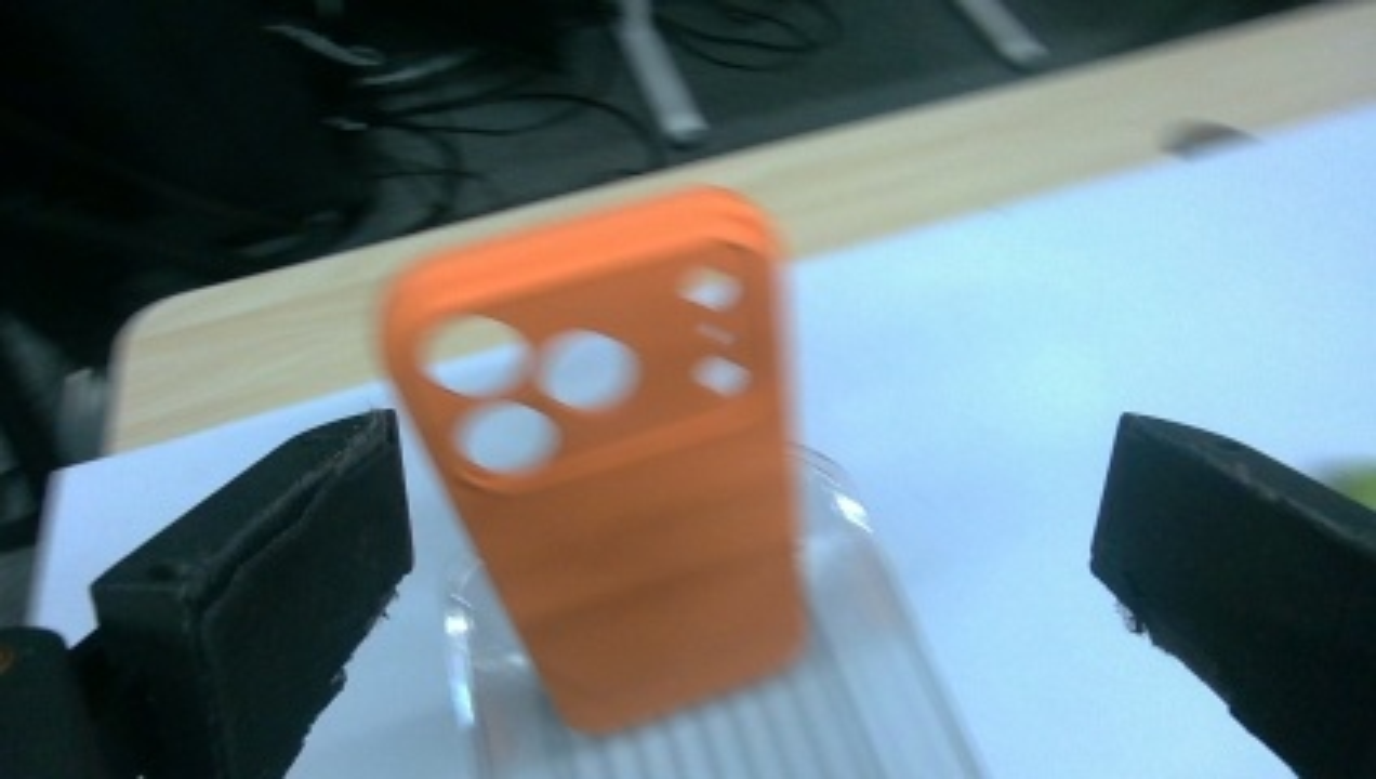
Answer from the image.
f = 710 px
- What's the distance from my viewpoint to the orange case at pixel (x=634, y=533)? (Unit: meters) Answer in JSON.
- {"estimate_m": 0.162}
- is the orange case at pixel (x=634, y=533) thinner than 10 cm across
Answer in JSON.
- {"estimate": true}
